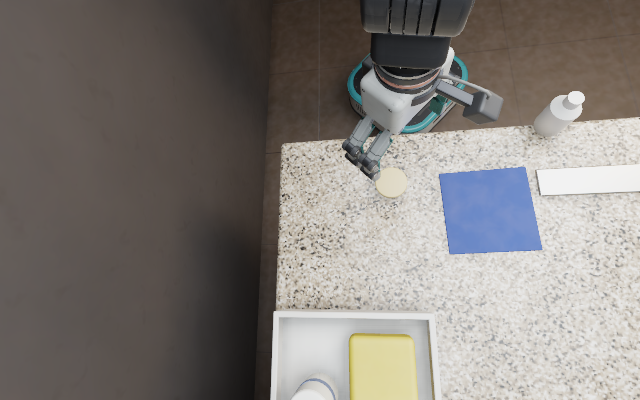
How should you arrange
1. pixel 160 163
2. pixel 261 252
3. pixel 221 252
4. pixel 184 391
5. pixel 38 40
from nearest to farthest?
pixel 38 40 → pixel 160 163 → pixel 184 391 → pixel 221 252 → pixel 261 252

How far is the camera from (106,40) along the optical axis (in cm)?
73.5

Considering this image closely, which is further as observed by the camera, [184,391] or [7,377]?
[184,391]

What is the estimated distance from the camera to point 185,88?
104.2 cm

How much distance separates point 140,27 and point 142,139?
0.961 ft

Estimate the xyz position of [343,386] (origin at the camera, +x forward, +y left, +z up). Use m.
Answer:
(0.629, -0.045, -0.359)

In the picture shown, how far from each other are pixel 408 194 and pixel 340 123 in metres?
1.103

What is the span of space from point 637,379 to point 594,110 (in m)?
1.425

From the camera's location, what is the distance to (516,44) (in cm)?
170.1

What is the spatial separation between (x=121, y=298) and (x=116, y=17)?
0.655 meters

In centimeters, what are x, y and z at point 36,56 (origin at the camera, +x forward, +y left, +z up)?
(57.9, 50.3, 25.4)

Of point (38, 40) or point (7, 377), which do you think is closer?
point (7, 377)

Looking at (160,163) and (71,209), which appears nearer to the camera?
(71,209)

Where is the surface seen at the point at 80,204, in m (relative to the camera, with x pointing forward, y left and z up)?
(0.653, 0.479, -0.009)

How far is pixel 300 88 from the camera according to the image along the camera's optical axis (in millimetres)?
1858

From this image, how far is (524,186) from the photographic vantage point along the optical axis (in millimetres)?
694

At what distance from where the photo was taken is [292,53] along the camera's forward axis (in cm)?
192.8

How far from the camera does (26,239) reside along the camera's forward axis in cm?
54.9

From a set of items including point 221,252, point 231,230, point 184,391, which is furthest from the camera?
point 231,230

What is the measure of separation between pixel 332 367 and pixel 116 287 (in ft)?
1.666

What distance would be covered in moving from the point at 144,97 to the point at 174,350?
701 mm

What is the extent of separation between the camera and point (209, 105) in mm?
1192

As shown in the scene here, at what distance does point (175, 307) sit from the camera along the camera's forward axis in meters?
0.942
